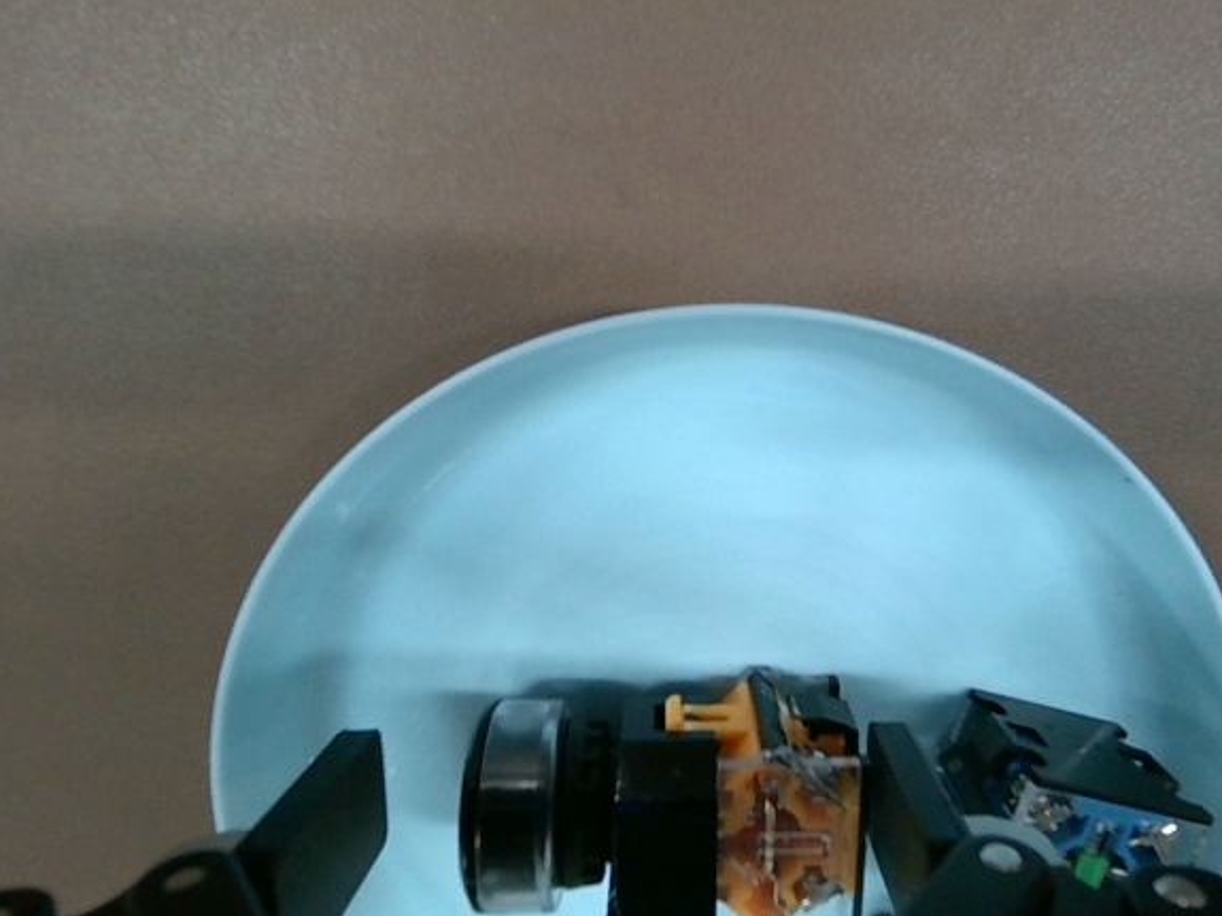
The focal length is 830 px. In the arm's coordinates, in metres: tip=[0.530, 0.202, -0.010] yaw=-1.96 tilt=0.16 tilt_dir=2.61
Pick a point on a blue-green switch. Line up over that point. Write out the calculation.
Blue-green switch: at (1059, 798)
Where the gripper would land: (630, 743)
Gap right in the image ≈ 0.073 m
Gap up in the image ≈ 0.008 m, ignoring height (the point only appears below the landing spot because of the viewpoint)
Image right, in the arm's axes = (cos(yaw), sin(yaw)) = (cos(-1.96), sin(-1.96)) = (-0.379, -0.925)
Image up, in the arm's axes = (-sin(yaw), cos(yaw)) = (0.925, -0.379)
Move = gap right × image right + gap up × image up = 0.073 × (-0.379, -0.925) + 0.008 × (0.925, -0.379) = (-0.020, -0.071) m
New position = tip + move = (0.530, 0.202) + (-0.020, -0.071) = (0.510, 0.131) m
Length of the move = √((-0.020)² + (-0.071)²) = 0.074 m
Lined up before the move (within 0.02 m)? 0.074 ≥ 0.02, so no
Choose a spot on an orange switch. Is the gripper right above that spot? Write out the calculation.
Orange switch: at (787, 832)
Where the gripper would land: (630, 743)
Gap right in the image ≈ 0.029 m
Gap up in the image ≈ 0.003 m
Image right, in the arm's axes = (cos(yaw), sin(yaw)) = (cos(-1.96), sin(-1.96)) = (-0.379, -0.925)
Image up, in the arm's axes = (-sin(yaw), cos(yaw)) = (0.925, -0.379)
Move = gap right × image right + gap up × image up = 0.029 × (-0.379, -0.925) + 0.003 × (0.925, -0.379) = (-0.008, -0.028) m
New position = tip + move = (0.530, 0.202) + (-0.008, -0.028) = (0.522, 0.174) m
Length of the move = √((-0.008)² + (-0.028)²) = 0.029 m
Lined up (within 0.02 m)? 0.029 ≥ 0.02, so no
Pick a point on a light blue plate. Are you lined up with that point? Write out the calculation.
Light blue plate: at (742, 464)
Where the gripper would land: (630, 743)
Gap right in the image ≈ 0.022 m
Gap up in the image ≈ 0.059 m
Image right, in the arm's axes = (cos(yaw), sin(yaw)) = (cos(-1.96), sin(-1.96)) = (-0.379, -0.925)
Image up, in the arm's axes = (-sin(yaw), cos(yaw)) = (0.925, -0.379)
Move = gap right × image right + gap up × image up = 0.022 × (-0.379, -0.925) + 0.059 × (0.925, -0.379) = (0.046, -0.043) m
New position = tip + move = (0.530, 0.202) + (0.046, -0.043) = (0.576, 0.159) m
Length of the move = √(0.046² + (-0.043)²) = 0.063 m
Lined up (within 0.02 m)? 0.063 ≥ 0.02, so no
